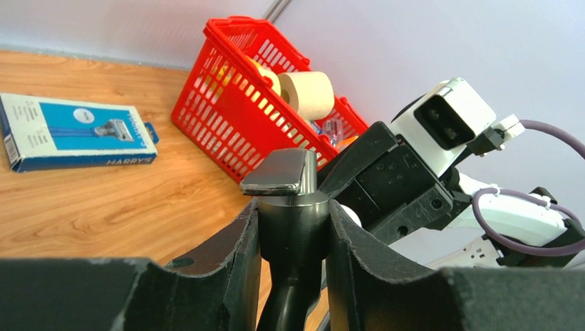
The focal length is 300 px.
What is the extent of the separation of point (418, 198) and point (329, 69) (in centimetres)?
71.3

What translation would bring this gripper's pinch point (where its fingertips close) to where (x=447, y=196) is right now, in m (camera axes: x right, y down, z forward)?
(0.114, 0.004, 0.074)

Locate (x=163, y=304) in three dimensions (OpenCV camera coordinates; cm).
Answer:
(-1.9, 2.0, 4.3)

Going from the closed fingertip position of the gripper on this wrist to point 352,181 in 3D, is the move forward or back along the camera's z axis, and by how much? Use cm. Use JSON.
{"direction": "forward", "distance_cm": 9.9}

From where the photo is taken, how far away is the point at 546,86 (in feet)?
2.16

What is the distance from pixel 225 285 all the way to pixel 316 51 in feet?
2.92

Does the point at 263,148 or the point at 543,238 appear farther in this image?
the point at 263,148

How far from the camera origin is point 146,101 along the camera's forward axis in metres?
0.65

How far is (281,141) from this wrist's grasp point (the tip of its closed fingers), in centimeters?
44.1

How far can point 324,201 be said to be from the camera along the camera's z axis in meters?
0.12

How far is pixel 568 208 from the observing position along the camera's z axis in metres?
0.69

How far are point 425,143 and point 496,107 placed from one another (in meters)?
0.62

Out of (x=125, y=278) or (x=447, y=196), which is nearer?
(x=125, y=278)

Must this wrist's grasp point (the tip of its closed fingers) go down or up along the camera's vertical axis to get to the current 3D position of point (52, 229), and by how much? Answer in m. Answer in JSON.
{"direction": "down", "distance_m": 0.062}

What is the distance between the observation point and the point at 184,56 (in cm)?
81.6

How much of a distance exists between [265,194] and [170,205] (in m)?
0.46

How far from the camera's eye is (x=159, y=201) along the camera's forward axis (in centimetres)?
51.5

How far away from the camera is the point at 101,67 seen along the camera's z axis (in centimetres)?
61.1

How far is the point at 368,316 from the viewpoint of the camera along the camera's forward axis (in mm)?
63

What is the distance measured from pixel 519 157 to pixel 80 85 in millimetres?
957

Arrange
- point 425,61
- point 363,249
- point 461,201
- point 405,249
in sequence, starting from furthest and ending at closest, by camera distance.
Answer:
1. point 405,249
2. point 425,61
3. point 461,201
4. point 363,249

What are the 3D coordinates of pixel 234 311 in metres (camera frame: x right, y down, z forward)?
(-0.016, 0.036, 0.074)

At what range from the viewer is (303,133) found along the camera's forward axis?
21.73 inches

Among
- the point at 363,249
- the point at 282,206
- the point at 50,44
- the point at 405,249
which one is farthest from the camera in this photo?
the point at 405,249

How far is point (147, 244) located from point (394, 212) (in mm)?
387

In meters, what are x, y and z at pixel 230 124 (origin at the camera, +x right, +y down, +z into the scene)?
(-0.136, -0.089, 0.604)

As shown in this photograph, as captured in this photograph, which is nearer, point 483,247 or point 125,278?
point 125,278
